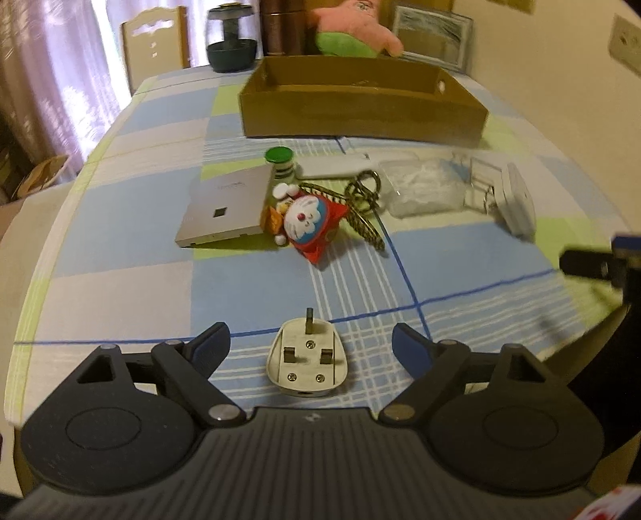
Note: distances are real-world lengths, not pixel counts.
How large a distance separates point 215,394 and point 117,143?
1.567 ft

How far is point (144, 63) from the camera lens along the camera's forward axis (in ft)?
3.261

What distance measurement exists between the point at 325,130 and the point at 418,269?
225 millimetres

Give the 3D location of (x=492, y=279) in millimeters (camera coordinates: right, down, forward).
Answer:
(162, 23, 233)

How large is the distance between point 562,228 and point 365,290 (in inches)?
11.05

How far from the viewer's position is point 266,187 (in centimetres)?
26.0

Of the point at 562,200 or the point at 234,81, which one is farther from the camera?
the point at 234,81

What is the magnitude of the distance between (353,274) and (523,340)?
0.520 ft

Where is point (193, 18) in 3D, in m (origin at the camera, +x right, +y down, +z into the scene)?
(-0.586, -1.173, 1.047)

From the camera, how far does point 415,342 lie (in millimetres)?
113

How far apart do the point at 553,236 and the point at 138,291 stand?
1.433 feet

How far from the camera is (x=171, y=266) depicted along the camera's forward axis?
24.0cm

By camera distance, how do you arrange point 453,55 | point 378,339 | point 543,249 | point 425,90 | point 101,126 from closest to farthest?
point 378,339 < point 543,249 < point 425,90 < point 453,55 < point 101,126

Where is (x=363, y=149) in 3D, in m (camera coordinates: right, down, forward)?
(0.065, -0.132, 0.356)

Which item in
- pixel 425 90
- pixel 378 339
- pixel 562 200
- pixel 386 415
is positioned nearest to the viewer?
pixel 386 415

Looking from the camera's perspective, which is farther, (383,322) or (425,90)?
(425,90)

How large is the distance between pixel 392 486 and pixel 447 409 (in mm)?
26

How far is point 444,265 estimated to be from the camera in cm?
24.4

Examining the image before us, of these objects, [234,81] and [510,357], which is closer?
[510,357]

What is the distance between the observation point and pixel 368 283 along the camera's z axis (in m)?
0.234

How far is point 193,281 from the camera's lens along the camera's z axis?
0.231m

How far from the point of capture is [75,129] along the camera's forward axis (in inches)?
49.57

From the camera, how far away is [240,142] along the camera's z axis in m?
0.368
